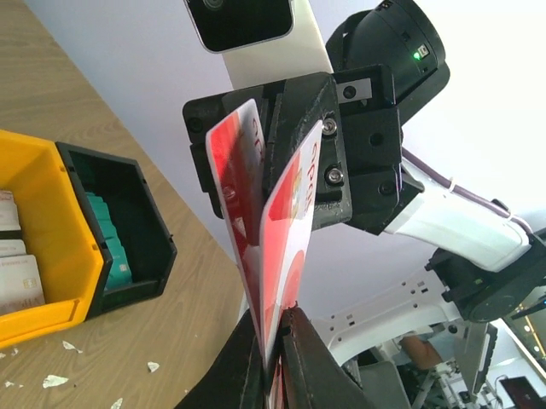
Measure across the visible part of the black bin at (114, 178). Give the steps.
Actual span ≈ 18.3 cm
Edges: (108, 155), (135, 302)
Apparent span = √((135 - 108)² + (302 - 155)²) = 149 px
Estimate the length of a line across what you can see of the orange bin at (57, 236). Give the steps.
Actual span ≈ 18.5 cm
Edges: (51, 141), (51, 331)
Apparent span = 331 - 141 = 190 px
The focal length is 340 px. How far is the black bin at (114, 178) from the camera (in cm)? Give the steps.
Depth = focal length × actual span / apparent span = 340 × 18.3 / 149 = 41.8 cm
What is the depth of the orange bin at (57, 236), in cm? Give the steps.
Depth = focal length × actual span / apparent span = 340 × 18.5 / 190 = 33.1 cm
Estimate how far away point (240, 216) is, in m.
0.07
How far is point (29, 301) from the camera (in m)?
0.30
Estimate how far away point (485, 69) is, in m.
0.57
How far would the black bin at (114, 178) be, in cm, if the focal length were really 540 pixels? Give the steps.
Depth = focal length × actual span / apparent span = 540 × 18.3 / 149 = 66.3 cm
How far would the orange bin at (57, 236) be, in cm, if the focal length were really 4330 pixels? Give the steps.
Depth = focal length × actual span / apparent span = 4330 × 18.5 / 190 = 421.6 cm
